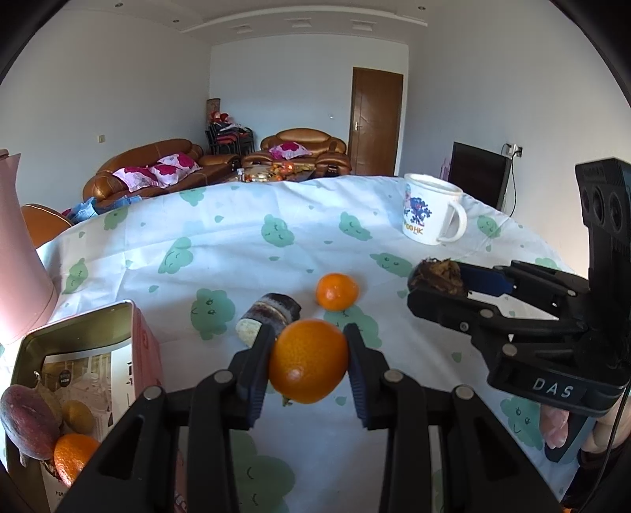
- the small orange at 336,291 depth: 0.21m
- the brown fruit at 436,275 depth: 0.13m
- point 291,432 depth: 0.13m
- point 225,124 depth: 3.36m
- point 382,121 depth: 3.46m
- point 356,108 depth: 3.38m
